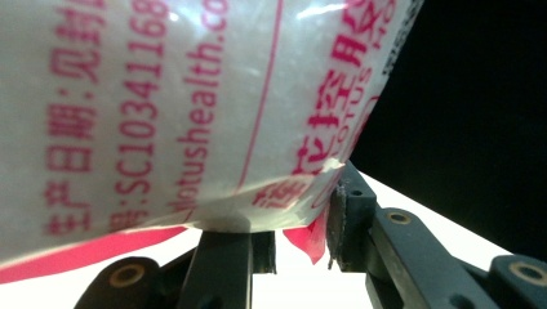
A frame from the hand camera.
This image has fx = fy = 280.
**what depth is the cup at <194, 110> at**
Looks like 0.043 m.

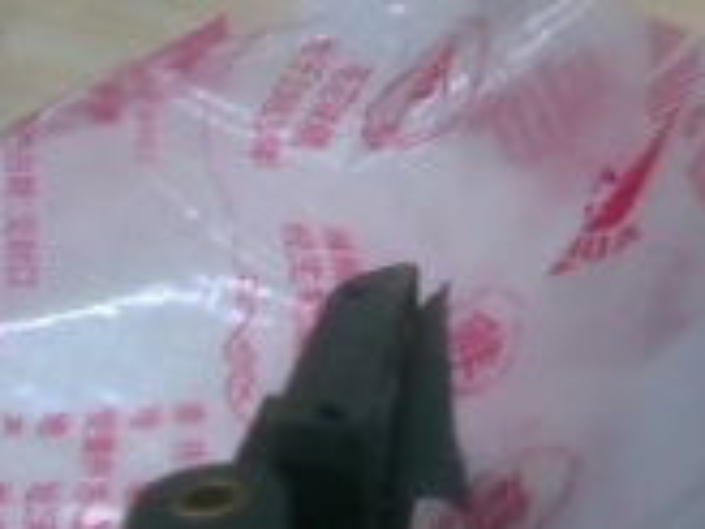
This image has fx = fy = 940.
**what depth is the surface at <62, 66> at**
Looks like 0.242 m.

